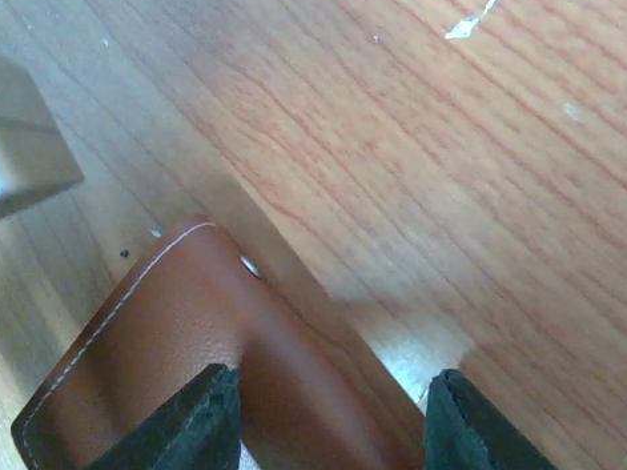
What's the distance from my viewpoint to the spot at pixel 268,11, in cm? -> About 11.4 cm
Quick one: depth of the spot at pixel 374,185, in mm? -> About 103 mm
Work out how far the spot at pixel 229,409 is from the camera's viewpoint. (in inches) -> About 3.6 in
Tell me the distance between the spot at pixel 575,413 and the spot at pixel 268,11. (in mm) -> About 100 mm
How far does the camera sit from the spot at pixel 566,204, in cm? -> About 8.6 cm
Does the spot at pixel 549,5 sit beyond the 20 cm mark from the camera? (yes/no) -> No
